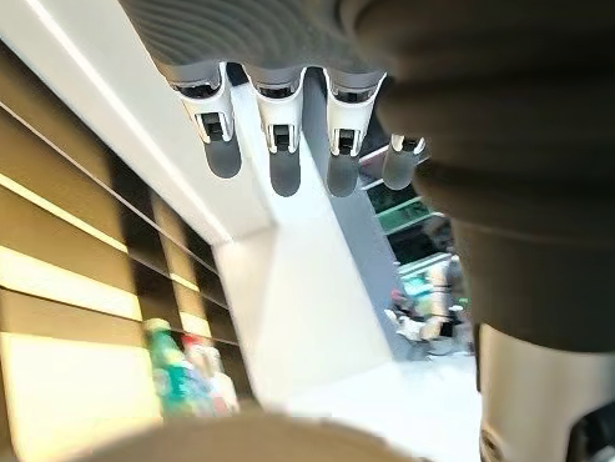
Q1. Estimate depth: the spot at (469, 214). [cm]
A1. 6.1 cm

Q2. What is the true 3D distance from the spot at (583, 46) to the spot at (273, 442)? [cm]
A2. 13.2 cm

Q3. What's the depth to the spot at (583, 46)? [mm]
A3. 47 mm

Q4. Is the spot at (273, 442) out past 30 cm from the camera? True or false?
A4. false

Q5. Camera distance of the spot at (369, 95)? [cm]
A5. 16.1 cm

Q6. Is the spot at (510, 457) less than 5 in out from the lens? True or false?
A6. true

